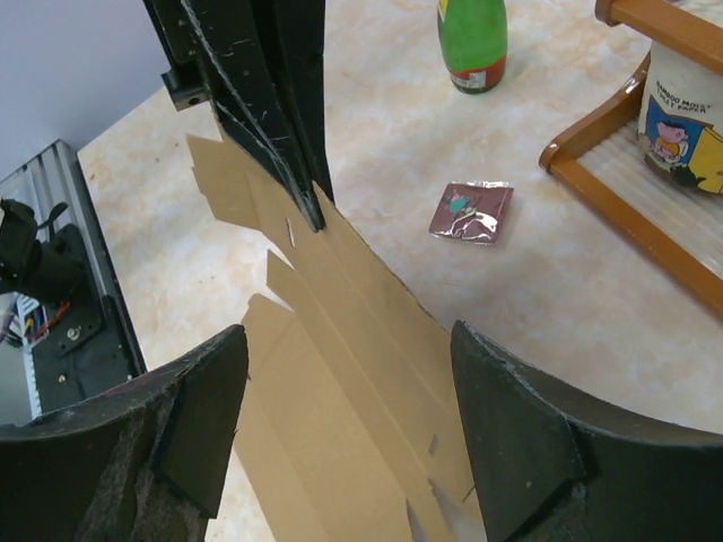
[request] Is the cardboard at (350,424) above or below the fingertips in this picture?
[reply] below
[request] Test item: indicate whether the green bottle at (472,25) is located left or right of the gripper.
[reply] right
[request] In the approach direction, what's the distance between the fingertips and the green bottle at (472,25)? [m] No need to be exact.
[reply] 0.37
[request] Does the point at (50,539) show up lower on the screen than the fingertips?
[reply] yes
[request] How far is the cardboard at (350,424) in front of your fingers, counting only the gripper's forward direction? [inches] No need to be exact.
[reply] 3
